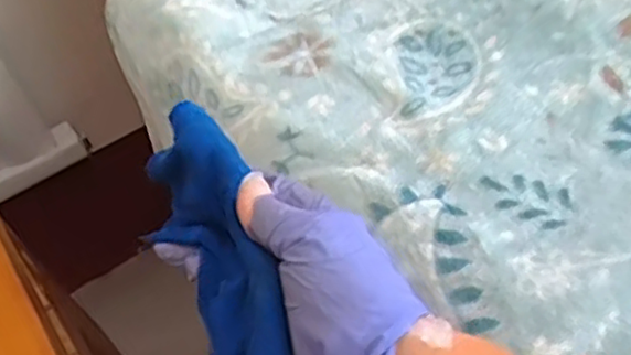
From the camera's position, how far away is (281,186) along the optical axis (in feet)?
1.306

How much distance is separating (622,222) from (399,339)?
184mm

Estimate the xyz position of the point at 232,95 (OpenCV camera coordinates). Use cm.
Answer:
(-5.9, -5.9, 55.1)

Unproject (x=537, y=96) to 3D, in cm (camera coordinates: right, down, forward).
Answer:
(14.8, -5.4, 49.8)

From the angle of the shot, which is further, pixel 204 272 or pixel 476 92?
pixel 476 92

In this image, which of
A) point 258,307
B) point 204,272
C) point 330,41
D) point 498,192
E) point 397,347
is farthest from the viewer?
point 330,41

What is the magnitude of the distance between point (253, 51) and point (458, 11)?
0.154 m

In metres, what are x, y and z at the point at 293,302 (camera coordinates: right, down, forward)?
(-0.009, 0.057, 0.341)

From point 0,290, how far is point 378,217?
22.8 centimetres

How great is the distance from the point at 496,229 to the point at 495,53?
5.87 inches

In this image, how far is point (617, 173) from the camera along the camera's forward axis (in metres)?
0.445

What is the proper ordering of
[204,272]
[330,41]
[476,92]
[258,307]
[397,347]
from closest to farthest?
[397,347] → [258,307] → [204,272] → [476,92] → [330,41]

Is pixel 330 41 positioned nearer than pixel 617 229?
No

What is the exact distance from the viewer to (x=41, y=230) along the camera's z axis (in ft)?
2.989

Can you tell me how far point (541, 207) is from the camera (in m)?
0.442

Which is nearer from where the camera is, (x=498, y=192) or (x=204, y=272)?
(x=204, y=272)

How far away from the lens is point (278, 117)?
52.6cm

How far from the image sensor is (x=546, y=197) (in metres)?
0.445

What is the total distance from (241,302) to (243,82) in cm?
22.7

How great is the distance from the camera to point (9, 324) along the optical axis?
43.4 cm

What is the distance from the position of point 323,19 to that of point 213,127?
20.7 cm

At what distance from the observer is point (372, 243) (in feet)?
1.166

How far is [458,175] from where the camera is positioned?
46.5 centimetres
